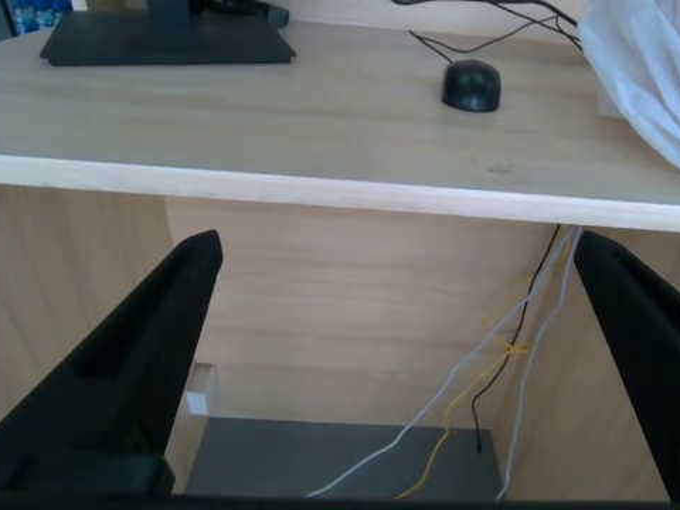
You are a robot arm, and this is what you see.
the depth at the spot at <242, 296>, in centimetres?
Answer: Maybe 91.4 cm.
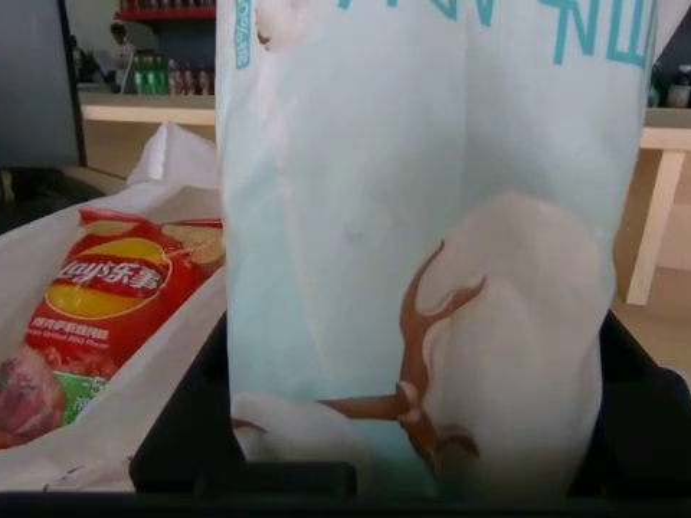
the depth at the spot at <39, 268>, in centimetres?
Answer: Maybe 39.1 cm.
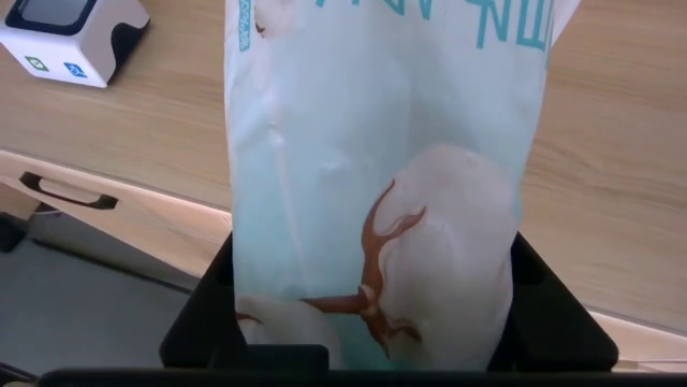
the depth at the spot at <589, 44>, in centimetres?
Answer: Maybe 38.8 cm.
